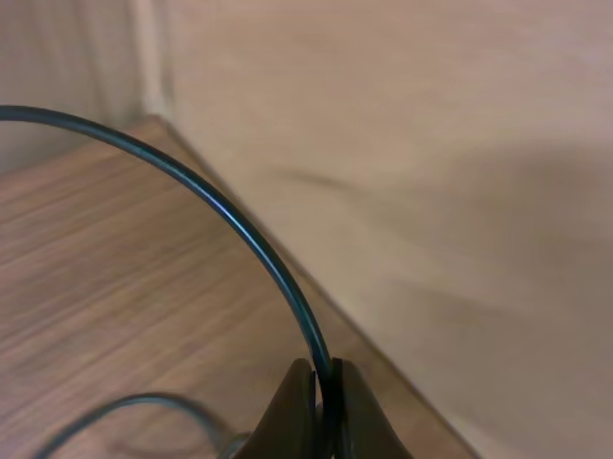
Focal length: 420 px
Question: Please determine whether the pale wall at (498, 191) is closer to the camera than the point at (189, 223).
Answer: yep

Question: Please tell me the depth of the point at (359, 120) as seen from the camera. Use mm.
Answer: It's 188 mm away.

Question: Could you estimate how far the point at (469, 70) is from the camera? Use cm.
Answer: The camera is 13.8 cm from the point at (469, 70).

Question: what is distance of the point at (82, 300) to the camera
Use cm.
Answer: About 26.2 cm from the camera.

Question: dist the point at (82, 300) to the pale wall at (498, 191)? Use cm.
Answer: ~24.5 cm

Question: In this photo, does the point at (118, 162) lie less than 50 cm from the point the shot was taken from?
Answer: yep

